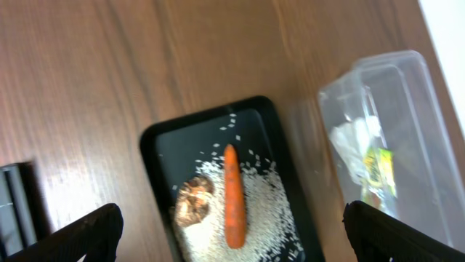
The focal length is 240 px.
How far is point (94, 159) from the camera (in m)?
0.297
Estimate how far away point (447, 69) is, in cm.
47.9
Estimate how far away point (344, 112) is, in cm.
34.9
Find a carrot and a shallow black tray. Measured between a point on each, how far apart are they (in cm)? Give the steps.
Carrot: pixel (235, 212), depth ≈ 31.1 cm
Shallow black tray: pixel (175, 139), depth ≈ 32.4 cm
Gap in the image plane ≈ 12.6 cm
Depth gap = 32.4 - 31.1 = 1.3 cm
Distance = √(gap in the image plane² + depth gap²) = √(12.6² + 1.3²) = 12.7 cm
